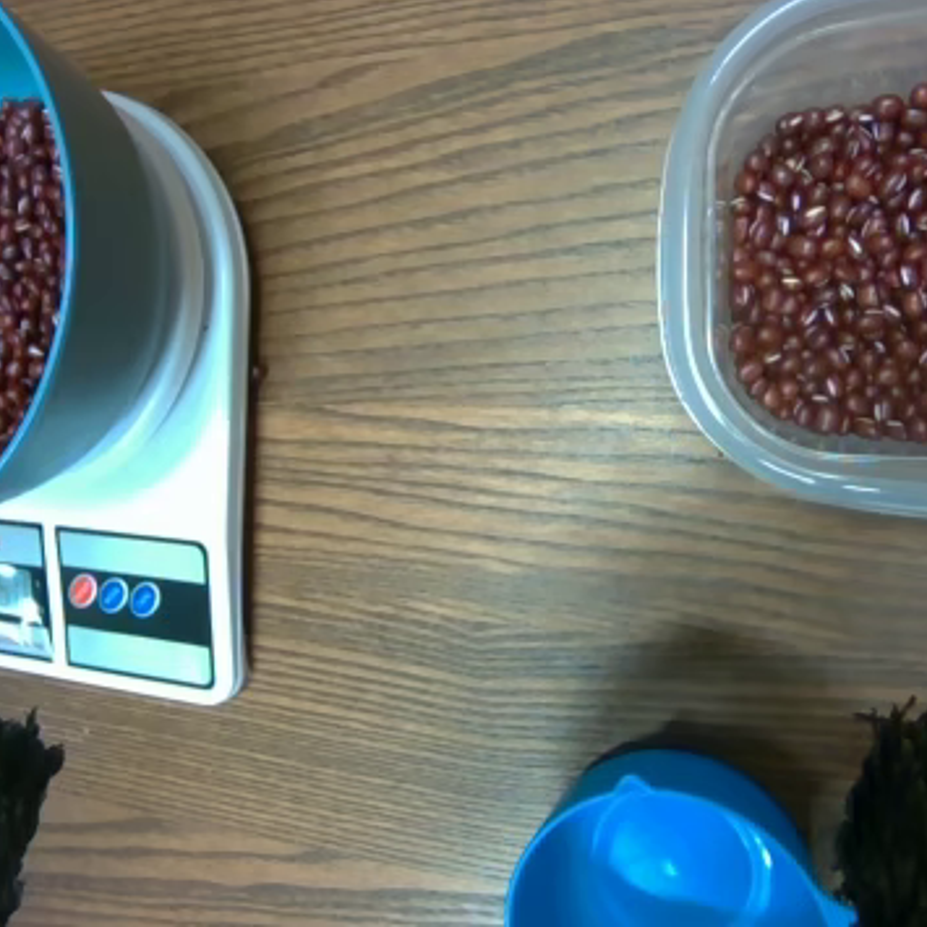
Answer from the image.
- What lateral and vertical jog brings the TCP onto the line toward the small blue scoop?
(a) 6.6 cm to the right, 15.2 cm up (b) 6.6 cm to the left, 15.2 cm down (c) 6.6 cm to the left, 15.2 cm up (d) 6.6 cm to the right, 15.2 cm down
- d
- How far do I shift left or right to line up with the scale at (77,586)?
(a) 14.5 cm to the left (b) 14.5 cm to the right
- a
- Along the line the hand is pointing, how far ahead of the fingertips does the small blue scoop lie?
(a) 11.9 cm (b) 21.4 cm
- a
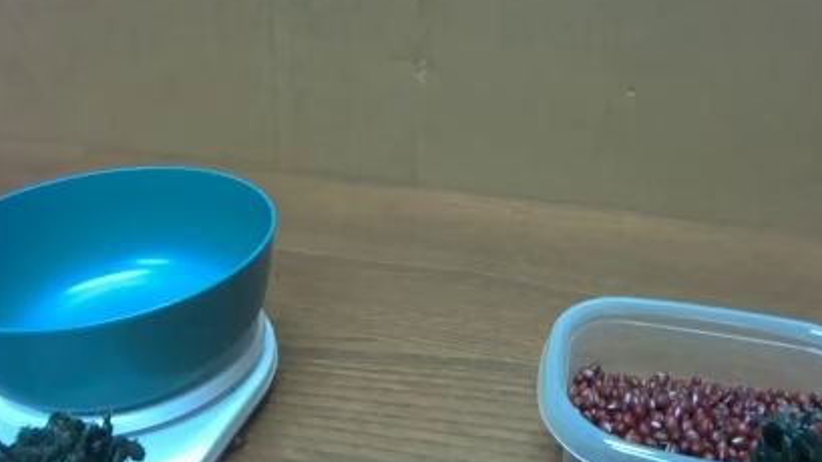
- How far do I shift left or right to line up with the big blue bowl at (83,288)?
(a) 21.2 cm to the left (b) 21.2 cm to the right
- a
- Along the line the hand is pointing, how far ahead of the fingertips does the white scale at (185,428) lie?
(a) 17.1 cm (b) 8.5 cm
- a
